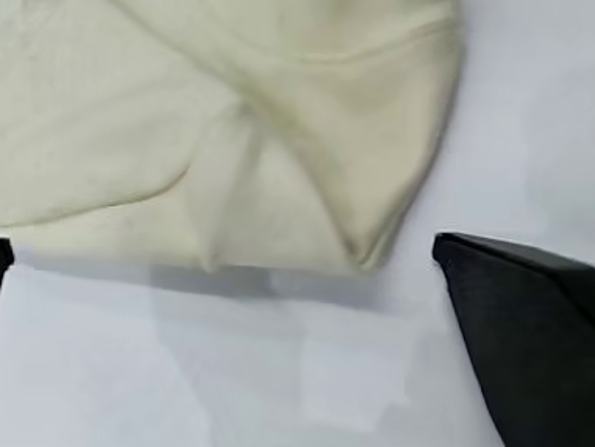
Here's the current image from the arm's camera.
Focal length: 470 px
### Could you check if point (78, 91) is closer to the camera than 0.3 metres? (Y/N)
Y

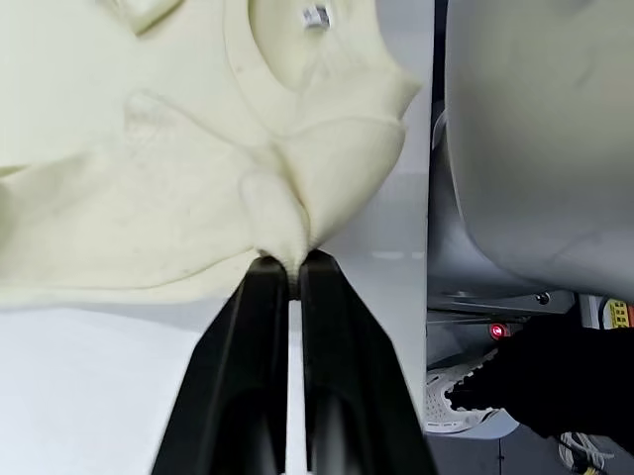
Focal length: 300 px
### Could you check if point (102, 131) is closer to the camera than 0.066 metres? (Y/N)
N

